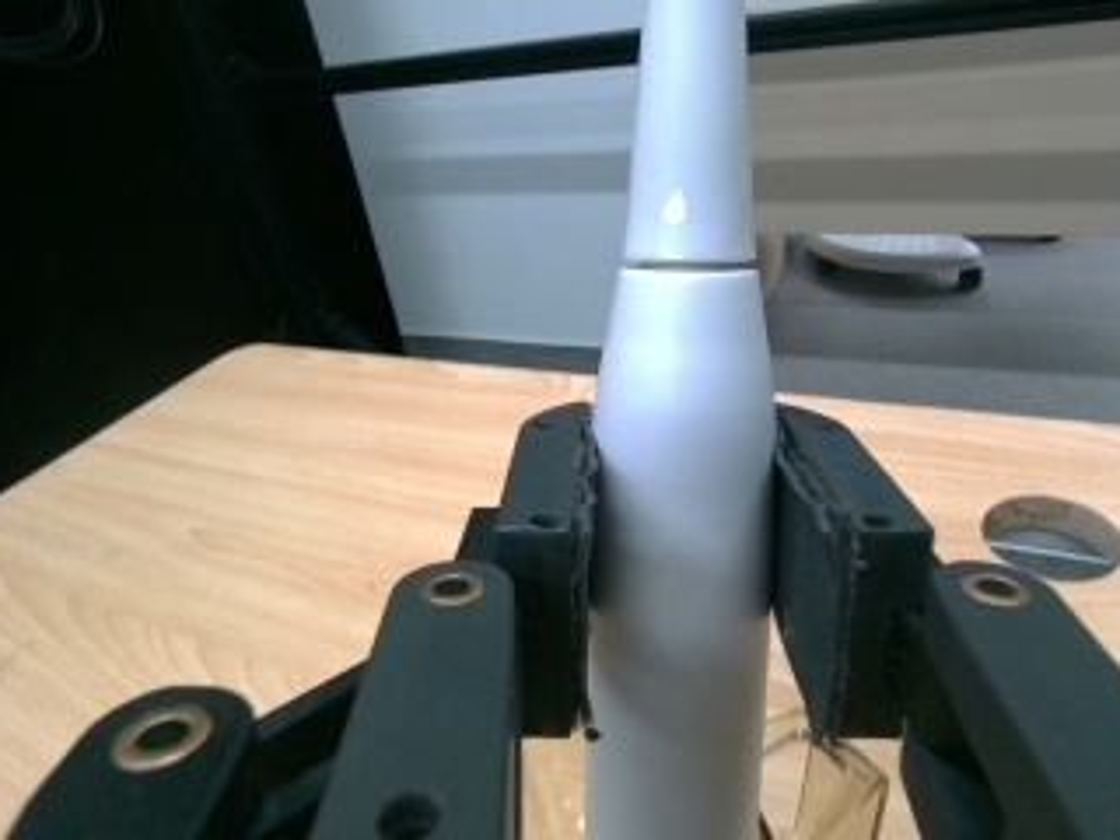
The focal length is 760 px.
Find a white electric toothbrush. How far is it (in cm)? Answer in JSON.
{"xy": [680, 421], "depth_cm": 8.7}
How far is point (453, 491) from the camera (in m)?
0.384
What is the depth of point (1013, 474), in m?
0.331
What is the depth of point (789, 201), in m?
1.289
